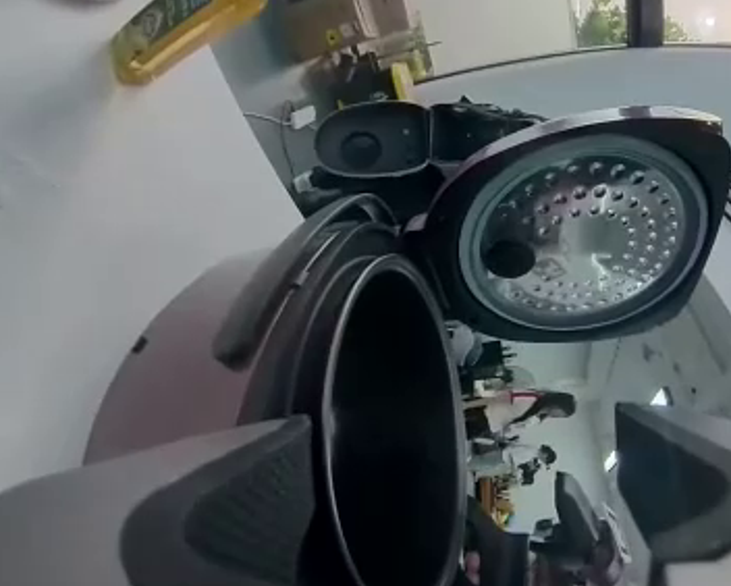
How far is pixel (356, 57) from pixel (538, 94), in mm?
Approximately 1476 millimeters.

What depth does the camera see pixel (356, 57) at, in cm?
It's roughly 202.9 centimeters from the lens.

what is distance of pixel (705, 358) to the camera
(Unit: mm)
The depth is 1534 millimeters.

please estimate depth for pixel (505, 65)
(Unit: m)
About 1.924 meters.

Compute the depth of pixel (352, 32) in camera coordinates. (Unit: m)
The camera is 1.502 meters from pixel (352, 32).

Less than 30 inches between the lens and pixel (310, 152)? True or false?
false

